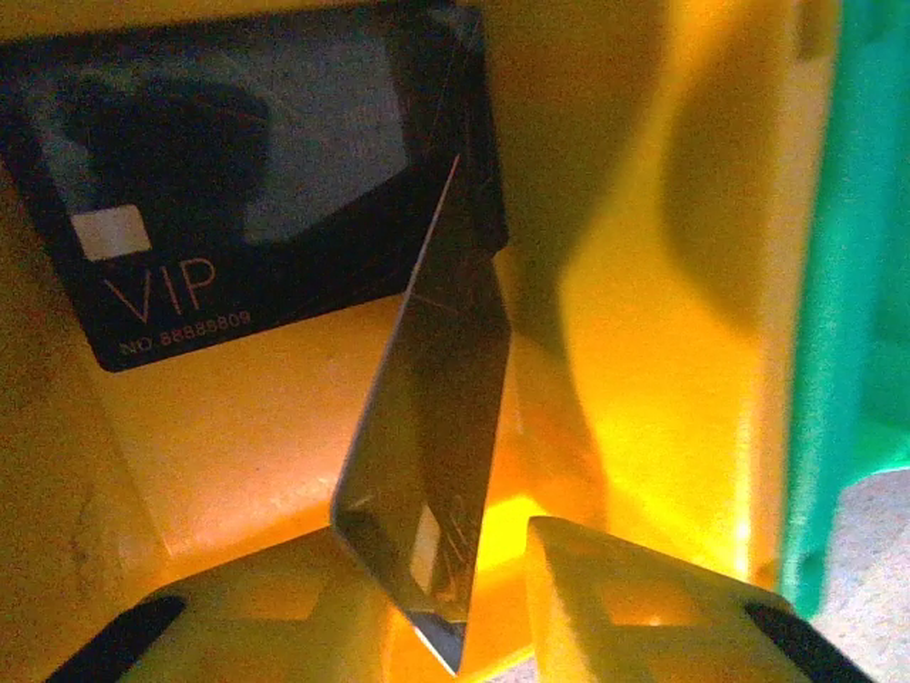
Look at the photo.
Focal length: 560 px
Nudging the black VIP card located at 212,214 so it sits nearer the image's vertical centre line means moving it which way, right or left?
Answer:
right
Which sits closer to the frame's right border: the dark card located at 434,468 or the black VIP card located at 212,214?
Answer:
the dark card
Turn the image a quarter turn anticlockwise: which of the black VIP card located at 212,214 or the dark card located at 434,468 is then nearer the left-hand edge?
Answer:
the black VIP card
